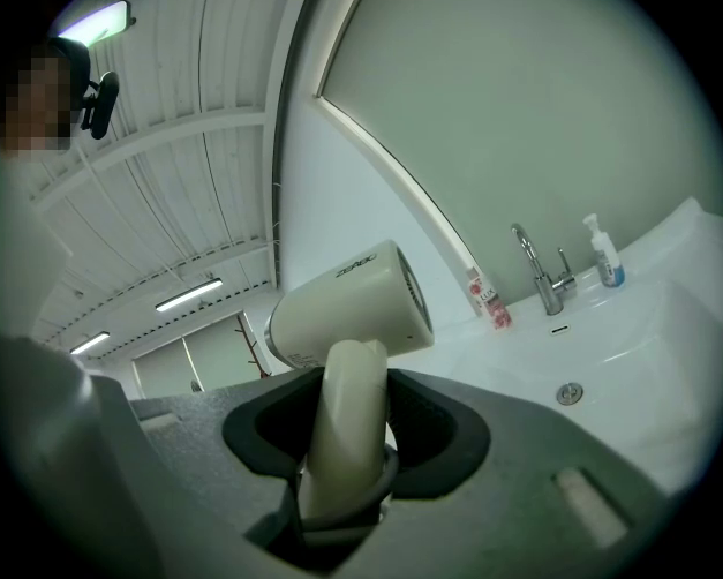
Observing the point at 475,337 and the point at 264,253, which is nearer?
the point at 475,337

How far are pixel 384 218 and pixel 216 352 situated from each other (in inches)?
183.26

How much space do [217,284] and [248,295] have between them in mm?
1636

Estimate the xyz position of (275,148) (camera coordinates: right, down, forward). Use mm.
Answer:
(-851, -1389, 1317)

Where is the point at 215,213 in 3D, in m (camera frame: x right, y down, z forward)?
(-1.724, -0.882, 1.584)

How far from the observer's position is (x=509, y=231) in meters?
0.507

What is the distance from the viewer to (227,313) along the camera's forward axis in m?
3.490

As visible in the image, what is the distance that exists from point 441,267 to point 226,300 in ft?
14.996

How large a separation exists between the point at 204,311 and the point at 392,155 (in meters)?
4.748

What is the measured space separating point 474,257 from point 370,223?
509 millimetres

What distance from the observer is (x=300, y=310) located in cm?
10.4

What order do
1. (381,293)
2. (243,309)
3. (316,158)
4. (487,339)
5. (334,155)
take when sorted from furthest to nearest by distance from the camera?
(243,309)
(316,158)
(334,155)
(487,339)
(381,293)

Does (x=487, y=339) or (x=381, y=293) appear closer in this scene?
(x=381, y=293)

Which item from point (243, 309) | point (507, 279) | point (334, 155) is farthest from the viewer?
point (243, 309)

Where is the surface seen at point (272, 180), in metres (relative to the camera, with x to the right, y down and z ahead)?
(-0.950, -1.165, 1.556)

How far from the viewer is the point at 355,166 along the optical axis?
74.3 centimetres

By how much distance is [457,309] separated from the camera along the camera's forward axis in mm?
636

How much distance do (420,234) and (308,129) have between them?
1.072 m

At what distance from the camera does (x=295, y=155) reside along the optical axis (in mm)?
1146

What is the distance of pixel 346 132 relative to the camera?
734 millimetres

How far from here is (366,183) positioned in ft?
2.450

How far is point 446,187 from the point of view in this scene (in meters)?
0.623

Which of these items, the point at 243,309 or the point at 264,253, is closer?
the point at 264,253
